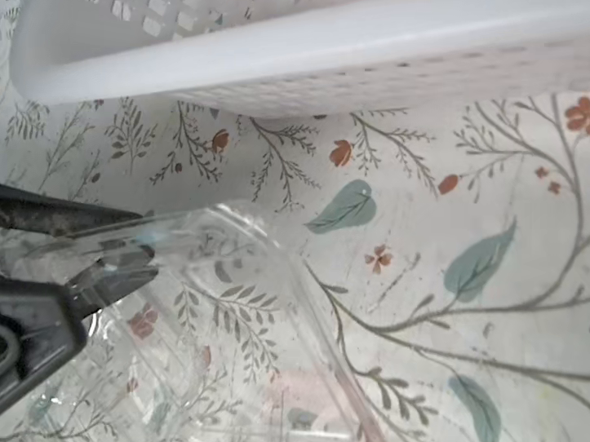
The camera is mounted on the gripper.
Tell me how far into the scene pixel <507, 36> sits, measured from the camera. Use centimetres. 9.3 centimetres
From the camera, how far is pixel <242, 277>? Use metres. 0.253 metres
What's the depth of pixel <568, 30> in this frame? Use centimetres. 8.8 centimetres
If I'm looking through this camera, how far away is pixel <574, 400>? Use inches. 6.4 inches
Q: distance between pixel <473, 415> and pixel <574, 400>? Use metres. 0.031 metres
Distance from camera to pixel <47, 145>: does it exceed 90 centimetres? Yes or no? No
